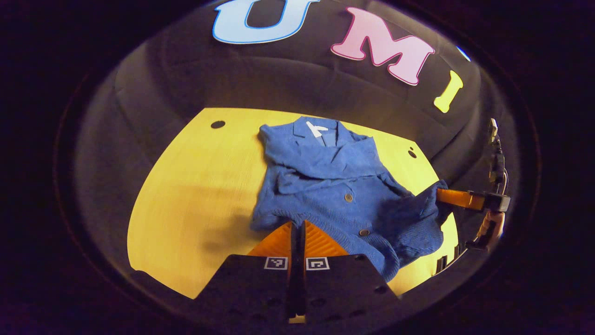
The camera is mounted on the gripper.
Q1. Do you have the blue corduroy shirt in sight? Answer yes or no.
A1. yes

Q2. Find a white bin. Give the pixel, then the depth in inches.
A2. I don't see any white bin in this image.

